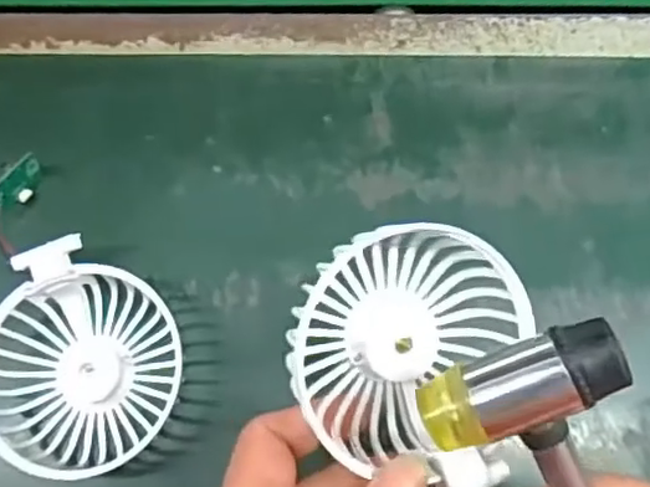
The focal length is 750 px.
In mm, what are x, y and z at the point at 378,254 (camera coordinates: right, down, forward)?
(20, 3, 288)

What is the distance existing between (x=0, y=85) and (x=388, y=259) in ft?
0.806

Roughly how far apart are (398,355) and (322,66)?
0.601 ft

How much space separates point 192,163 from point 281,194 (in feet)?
0.163

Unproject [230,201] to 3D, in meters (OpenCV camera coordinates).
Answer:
(-0.048, -0.022, 0.380)

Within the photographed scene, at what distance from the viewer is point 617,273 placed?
37.1 centimetres

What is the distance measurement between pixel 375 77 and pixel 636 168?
14.3cm

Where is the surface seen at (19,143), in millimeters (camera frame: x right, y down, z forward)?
(-161, -53, 392)

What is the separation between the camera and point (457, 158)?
1.271 feet

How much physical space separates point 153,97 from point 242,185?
71 mm

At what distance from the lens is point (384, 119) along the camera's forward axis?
0.390 m

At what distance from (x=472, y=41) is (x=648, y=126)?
0.336 ft

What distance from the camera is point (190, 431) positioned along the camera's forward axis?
13.79 inches

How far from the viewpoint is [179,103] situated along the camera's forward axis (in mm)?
394

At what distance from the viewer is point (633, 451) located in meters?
0.351

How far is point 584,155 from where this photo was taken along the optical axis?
1.271 ft

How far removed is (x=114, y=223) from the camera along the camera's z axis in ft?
1.235

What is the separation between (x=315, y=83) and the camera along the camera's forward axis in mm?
395
